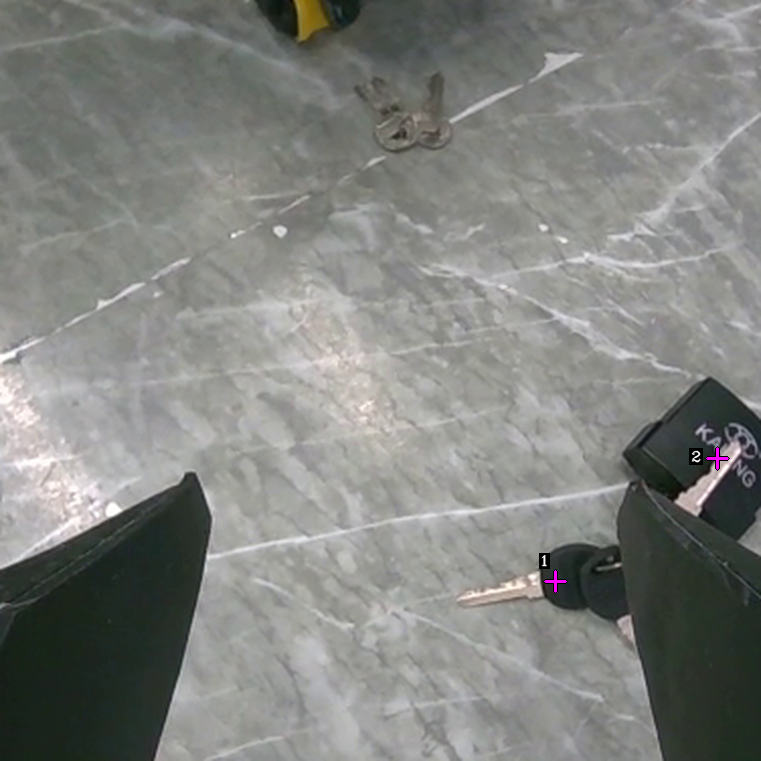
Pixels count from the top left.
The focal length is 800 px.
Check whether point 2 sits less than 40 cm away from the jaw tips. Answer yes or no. Yes.
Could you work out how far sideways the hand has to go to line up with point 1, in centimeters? Right by 5.3 cm.
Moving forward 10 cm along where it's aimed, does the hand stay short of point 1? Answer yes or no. No.
